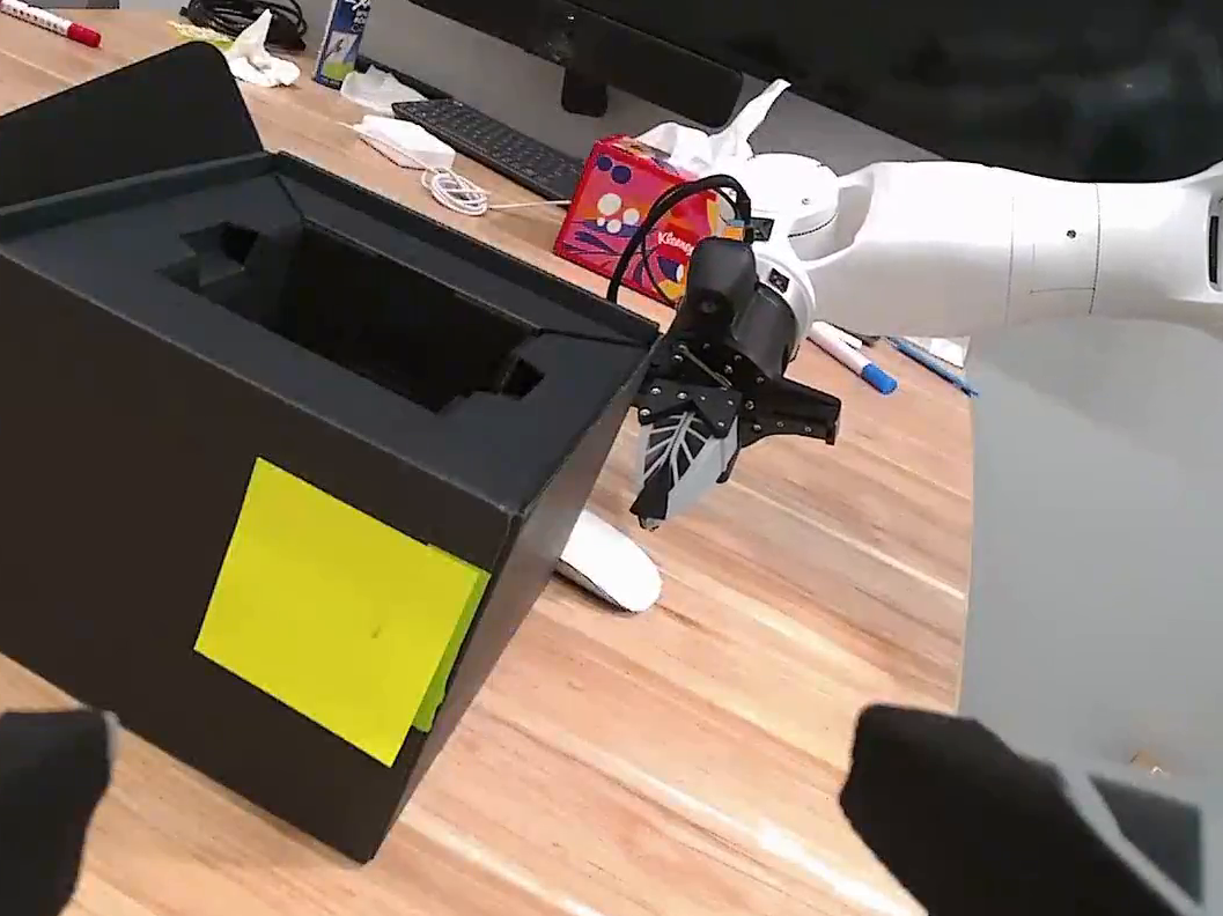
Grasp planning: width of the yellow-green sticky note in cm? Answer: 8.0 centimetres
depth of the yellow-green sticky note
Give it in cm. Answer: 34.9 centimetres
